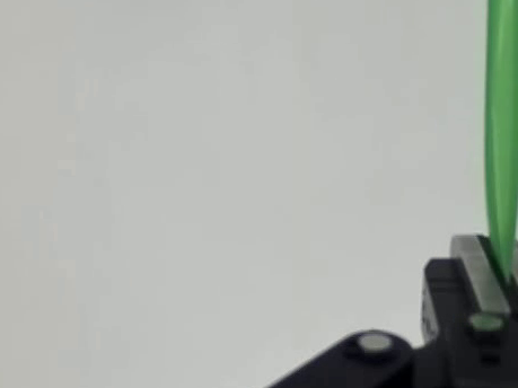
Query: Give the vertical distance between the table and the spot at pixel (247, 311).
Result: 0.0 cm.
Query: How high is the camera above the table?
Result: 26.6 cm.
